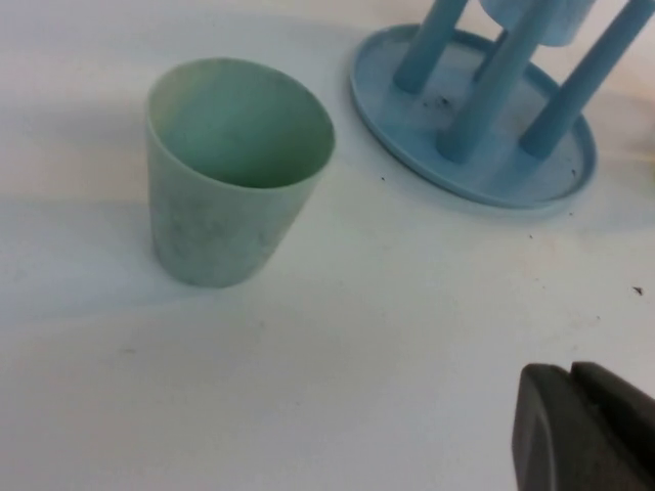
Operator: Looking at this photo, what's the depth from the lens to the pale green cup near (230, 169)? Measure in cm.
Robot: Around 30.2cm.
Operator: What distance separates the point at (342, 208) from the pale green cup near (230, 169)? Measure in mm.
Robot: Around 86mm.
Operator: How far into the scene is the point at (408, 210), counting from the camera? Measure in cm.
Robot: Around 37.9cm.
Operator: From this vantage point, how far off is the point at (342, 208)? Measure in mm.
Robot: Around 365mm.
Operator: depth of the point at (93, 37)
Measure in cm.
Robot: Around 40.8cm.
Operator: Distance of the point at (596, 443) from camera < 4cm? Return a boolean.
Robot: False
